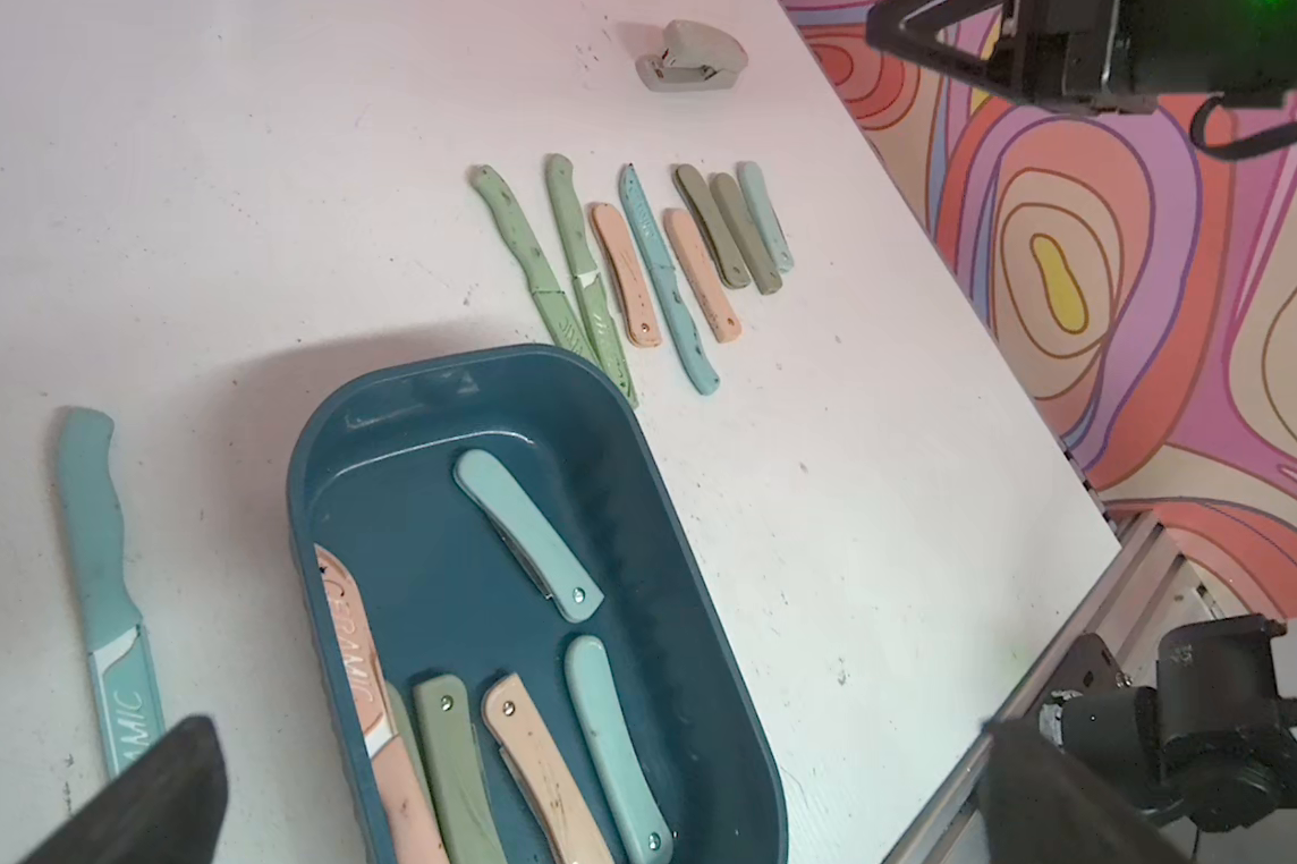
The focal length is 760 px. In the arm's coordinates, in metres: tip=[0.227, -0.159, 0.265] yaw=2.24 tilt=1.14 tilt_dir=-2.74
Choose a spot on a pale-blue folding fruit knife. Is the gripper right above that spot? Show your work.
Pale-blue folding fruit knife: pixel (527, 532)
Spot straight below the gripper: (251, 846)
Error right in the image ≈ 0.094 m
Error up in the image ≈ 0.119 m
Image right, in the arm's axes = (cos(yaw), sin(yaw)) = (cos(2.24), sin(2.24)) = (-0.620, 0.784)
Image up, in the arm's axes = (-sin(yaw), cos(yaw)) = (-0.784, -0.620)
Move = error right × image right + error up × image up = 0.094 × (-0.620, 0.784) + 0.119 × (-0.784, -0.620) = (-0.152, 0.000) m
New position = tip + move = (0.227, -0.159) + (-0.152, 0.000) = (0.075, -0.159) m
Length of the move = √((-0.152)² + 0.000²) = 0.152 m
Lined up (within 0.02 m)? 0.152 ≥ 0.02, so no
